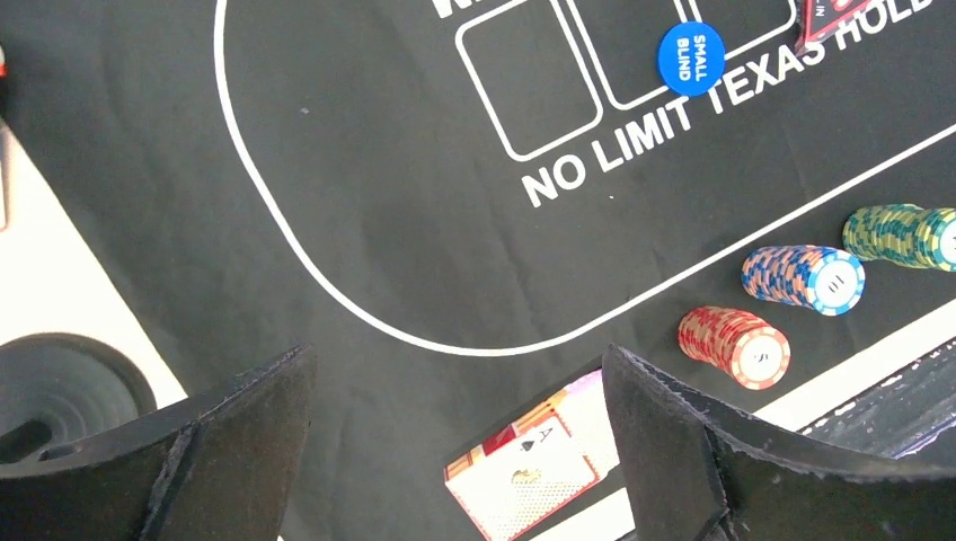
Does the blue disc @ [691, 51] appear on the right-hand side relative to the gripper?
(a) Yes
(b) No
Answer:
a
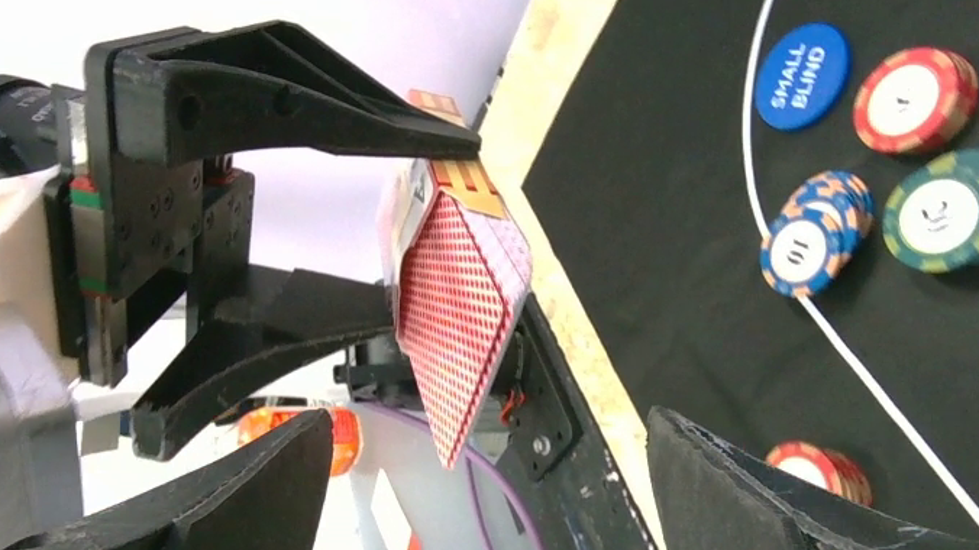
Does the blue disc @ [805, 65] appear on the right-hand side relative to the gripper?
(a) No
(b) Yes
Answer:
b
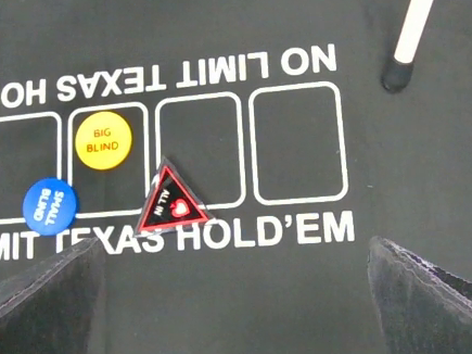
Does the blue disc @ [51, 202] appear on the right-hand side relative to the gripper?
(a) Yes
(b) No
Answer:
b
